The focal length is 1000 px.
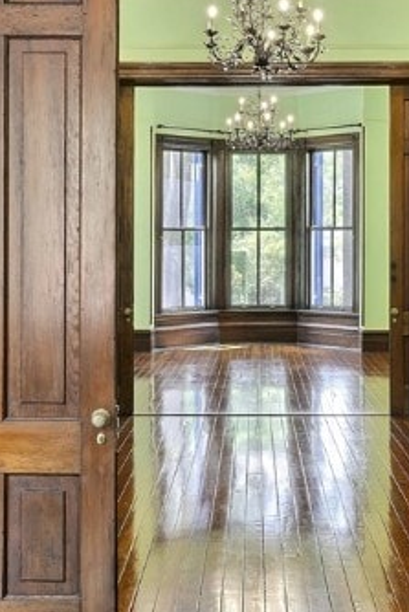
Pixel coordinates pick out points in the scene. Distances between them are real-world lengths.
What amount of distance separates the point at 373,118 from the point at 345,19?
158 inches

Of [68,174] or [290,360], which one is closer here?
[68,174]

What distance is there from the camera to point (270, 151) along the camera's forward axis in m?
13.2

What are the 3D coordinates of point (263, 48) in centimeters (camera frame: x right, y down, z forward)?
(46, -200, 762)

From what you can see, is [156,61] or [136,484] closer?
[136,484]

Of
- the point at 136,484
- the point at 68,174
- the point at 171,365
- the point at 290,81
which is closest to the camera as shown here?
the point at 68,174

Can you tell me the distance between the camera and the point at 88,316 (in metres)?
3.66

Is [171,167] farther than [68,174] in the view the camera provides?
Yes

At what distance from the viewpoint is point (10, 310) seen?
3.70 metres

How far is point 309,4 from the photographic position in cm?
856

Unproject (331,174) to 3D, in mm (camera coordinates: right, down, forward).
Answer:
(1728, -1792, 13430)

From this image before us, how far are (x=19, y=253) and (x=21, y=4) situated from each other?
0.90 metres

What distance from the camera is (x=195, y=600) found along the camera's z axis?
431 centimetres

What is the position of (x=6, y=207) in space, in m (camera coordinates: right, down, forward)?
(-0.72, -0.36, 3.68)

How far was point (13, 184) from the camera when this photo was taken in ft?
12.1

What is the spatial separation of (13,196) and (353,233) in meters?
9.74

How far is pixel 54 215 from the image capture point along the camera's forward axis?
3674mm

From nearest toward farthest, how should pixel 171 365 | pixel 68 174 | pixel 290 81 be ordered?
pixel 68 174 < pixel 290 81 < pixel 171 365

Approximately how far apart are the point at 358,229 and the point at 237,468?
21.4 ft

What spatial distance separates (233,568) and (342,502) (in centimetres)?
136

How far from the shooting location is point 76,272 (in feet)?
12.1

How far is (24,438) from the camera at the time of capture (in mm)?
3687

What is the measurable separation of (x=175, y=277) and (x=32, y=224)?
9.77m
